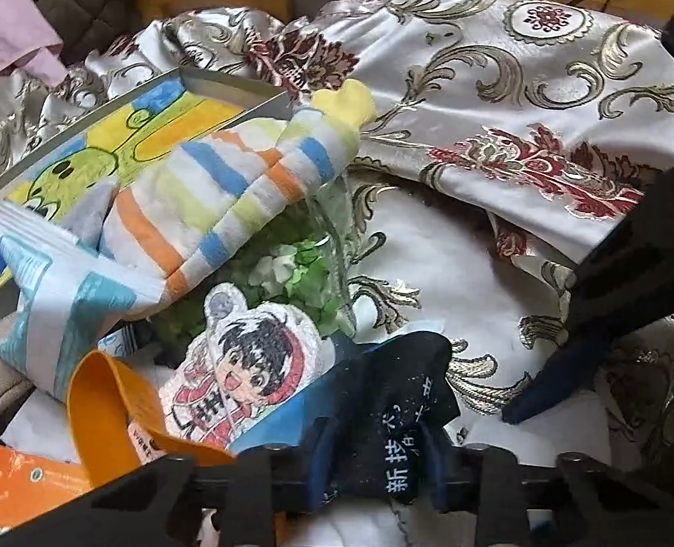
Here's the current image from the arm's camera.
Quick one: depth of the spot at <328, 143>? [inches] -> The spot at <328, 143> is at a depth of 8.1 in.
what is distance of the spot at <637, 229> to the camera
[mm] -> The range from the camera to the spot at <637, 229> is 143 mm.
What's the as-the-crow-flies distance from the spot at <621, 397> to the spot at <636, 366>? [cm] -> The spot at <621, 397> and the spot at <636, 366> are 1.8 cm apart.
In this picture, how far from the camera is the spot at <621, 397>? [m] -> The camera is separated from the spot at <621, 397> by 0.169 m.
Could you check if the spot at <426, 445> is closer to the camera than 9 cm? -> No
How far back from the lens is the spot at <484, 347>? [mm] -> Seen from the camera, the spot at <484, 347> lies at a depth of 219 mm.
